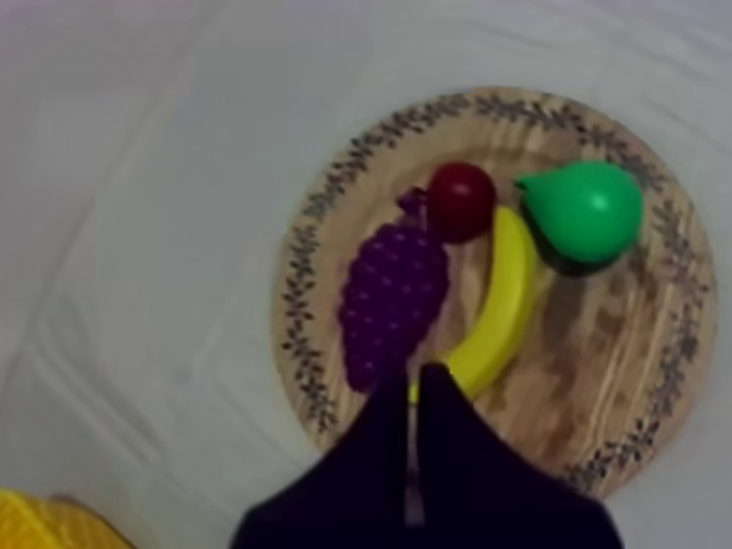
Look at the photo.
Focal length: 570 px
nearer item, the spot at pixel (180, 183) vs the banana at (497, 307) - The banana at (497, 307)
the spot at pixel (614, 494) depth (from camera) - 34 centimetres
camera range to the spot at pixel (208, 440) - 44 centimetres
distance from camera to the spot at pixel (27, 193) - 46 centimetres
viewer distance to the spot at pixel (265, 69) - 51 centimetres
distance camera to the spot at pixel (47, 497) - 48 centimetres
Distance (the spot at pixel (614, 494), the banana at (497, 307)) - 16 centimetres
